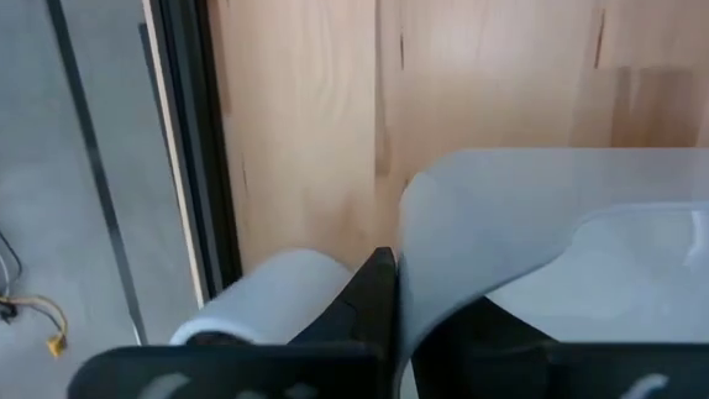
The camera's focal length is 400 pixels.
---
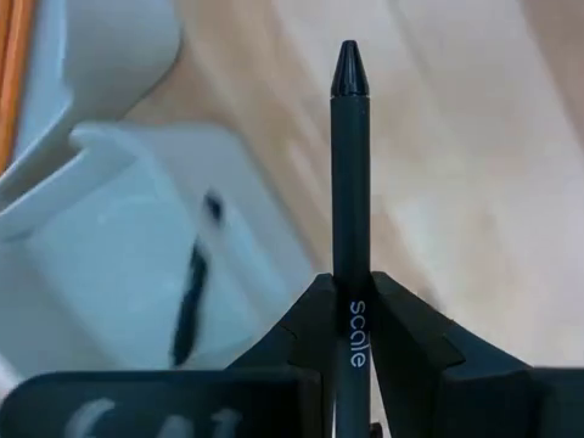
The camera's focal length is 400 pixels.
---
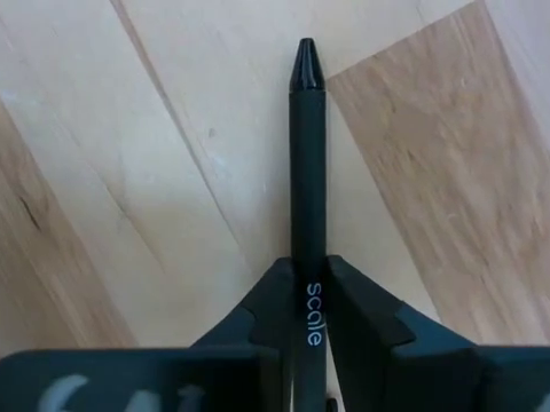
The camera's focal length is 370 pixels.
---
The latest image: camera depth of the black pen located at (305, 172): 10 centimeters.
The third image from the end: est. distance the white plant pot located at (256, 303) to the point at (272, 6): 14 centimeters.
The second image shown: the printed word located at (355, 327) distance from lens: 10 centimeters.
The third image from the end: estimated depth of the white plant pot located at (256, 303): 18 centimeters.
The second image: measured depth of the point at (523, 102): 16 centimeters.
